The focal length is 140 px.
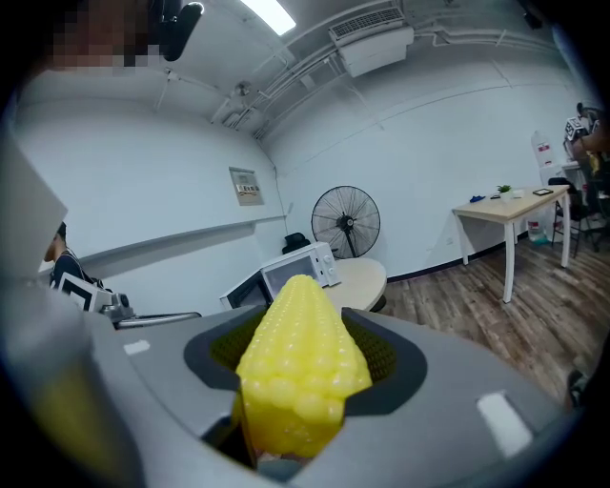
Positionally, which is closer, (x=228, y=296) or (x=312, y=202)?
(x=228, y=296)

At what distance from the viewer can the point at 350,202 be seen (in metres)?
1.489

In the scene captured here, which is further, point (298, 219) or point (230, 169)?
point (298, 219)

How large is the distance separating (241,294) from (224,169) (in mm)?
1628

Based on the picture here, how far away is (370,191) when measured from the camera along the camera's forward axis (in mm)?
1718

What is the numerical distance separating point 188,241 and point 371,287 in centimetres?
152.3

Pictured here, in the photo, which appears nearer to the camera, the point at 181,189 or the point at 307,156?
the point at 181,189

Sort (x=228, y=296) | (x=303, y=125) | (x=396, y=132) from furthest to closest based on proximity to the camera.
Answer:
1. (x=303, y=125)
2. (x=396, y=132)
3. (x=228, y=296)

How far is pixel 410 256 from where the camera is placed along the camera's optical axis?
1643 mm

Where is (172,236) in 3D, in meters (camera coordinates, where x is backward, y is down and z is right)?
(-0.968, -0.014, -1.145)

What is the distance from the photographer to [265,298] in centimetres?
73.8

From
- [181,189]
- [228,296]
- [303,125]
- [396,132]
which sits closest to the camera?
[228,296]

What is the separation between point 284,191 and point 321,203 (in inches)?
42.10

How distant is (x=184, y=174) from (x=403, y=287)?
280.9 cm

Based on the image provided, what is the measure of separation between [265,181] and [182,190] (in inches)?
48.77

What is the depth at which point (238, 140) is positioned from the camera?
1821 mm

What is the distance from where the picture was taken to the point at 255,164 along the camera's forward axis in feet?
6.635

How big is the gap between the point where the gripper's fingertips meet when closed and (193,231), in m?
1.414

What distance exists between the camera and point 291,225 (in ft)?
7.822

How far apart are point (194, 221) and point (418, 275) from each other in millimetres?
2683

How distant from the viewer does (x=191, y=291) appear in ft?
3.405

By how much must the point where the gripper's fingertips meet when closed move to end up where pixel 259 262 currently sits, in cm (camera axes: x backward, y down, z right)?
(-168.5, 25.7, -58.8)

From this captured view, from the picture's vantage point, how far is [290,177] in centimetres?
222.1

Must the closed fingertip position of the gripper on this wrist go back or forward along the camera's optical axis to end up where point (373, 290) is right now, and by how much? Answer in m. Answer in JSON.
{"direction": "forward", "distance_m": 0.500}

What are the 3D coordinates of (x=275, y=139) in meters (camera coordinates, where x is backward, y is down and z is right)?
(-2.173, -1.709, -0.516)

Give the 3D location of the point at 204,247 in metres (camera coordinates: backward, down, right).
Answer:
(-1.261, 0.088, -1.011)

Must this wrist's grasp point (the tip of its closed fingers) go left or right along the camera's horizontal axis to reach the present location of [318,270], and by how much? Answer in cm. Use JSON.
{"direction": "right", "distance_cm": 8.3}
